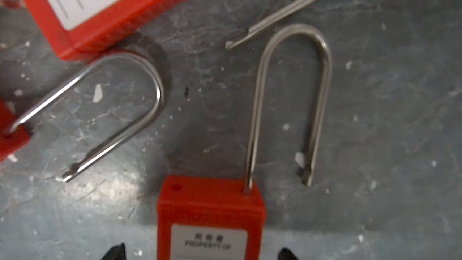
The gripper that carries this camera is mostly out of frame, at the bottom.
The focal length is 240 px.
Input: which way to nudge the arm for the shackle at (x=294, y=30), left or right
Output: Right
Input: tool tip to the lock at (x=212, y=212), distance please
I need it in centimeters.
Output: About 2 cm
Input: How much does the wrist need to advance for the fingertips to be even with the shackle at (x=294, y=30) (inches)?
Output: About 1 in
